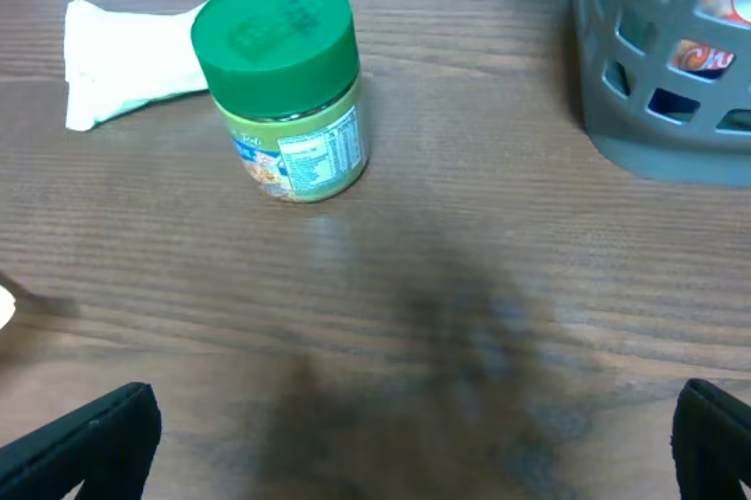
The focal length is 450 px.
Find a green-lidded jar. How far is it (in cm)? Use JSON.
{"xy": [276, 46], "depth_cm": 17.5}
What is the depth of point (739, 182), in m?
0.219
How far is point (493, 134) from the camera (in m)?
0.253
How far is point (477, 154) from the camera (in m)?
0.246
